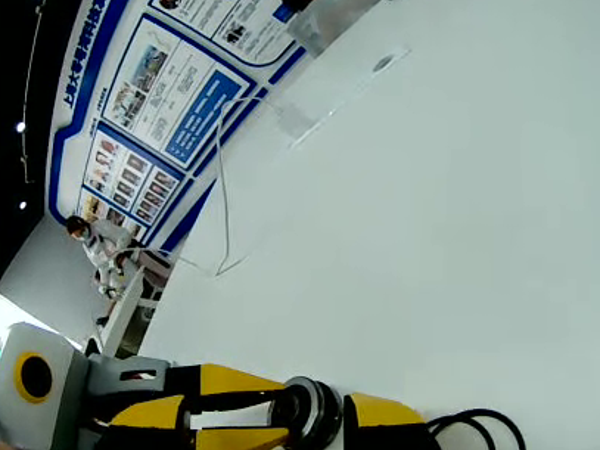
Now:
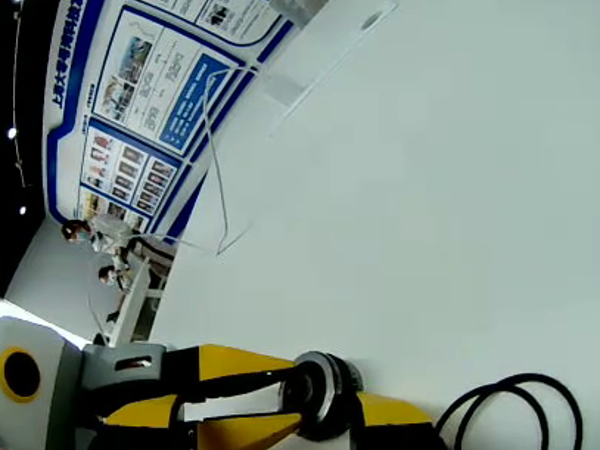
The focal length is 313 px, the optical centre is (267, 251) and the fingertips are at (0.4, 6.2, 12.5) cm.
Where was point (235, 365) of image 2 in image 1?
[232, 383]
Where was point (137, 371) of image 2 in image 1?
[142, 382]
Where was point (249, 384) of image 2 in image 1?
[244, 401]
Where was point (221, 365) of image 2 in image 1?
[220, 382]
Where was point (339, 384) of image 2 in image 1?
[322, 406]
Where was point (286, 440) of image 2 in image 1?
out of view
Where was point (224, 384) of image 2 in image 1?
[222, 399]
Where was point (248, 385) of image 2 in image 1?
[242, 402]
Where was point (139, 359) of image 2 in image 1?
[144, 371]
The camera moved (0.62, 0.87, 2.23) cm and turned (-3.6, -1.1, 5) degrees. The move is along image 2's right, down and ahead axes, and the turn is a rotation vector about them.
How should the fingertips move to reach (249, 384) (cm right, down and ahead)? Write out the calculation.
In image 1: (244, 401)
Lens distortion: large, but it has little effect on this depth
With the camera's turn undone = (244, 401) rotated by (3.6, 1.1, -5) degrees = (263, 379)
Parallax in x = 263 − 249 = 14 px
Pixels from centre = 263 − 267 = -4 px
Depth = (focal length × move right − pixels from centre × move ahead) / parallax = (313 × 0.62 − (-4) × 2.23) / 14 = (194.06 − (-8.92)) / 14 = 202.98 / 14 = 14.5 cm
Right of the camera ≈ -0.9 cm
Down from the camera ≈ 6.6 cm
Offset = (right, down, depth) − fingertips = (-0.9, 6.6, 14.5) − (0.4, 6.2, 12.5) = (-1.3, 0.4, 2.0) cm
Would closing now pinch that exact spot? no
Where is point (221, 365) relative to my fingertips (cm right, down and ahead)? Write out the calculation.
In image 1: (220, 382)
Lens distortion: small
With the camera's turn undone = (220, 382) rotated by (3.6, 1.1, -5) degrees = (238, 362)
Parallax in x = 238 − 221 = 17 px
Pixels from centre = 238 − 267 = -29 px
Depth = (focal length × move right − pixels from centre × move ahead) / parallax = (313 × 0.62 − (-29) × 2.23) / 17 = (194.06 − (-64.67)) / 17 = 258.73 / 17 = 15.2 cm
Right of the camera ≈ -2.3 cm
Down from the camera ≈ 5.8 cm
Offset = (right, down, depth) − fingertips = (-2.3, 5.8, 15.2) − (0.4, 6.2, 12.5) = (-2.7, -0.4, 2.7) cm
Would closing now pinch that exact spot? no
